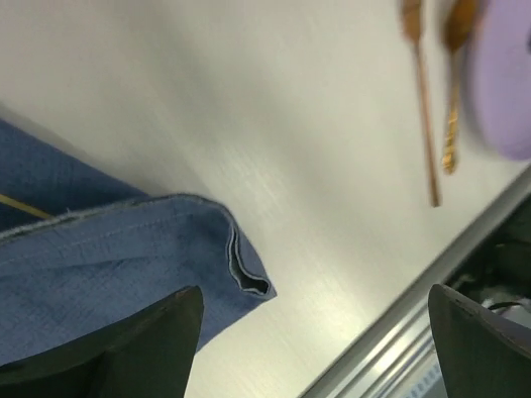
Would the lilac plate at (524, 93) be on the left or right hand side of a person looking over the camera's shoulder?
Right.
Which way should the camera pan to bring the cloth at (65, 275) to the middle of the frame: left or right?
Left.
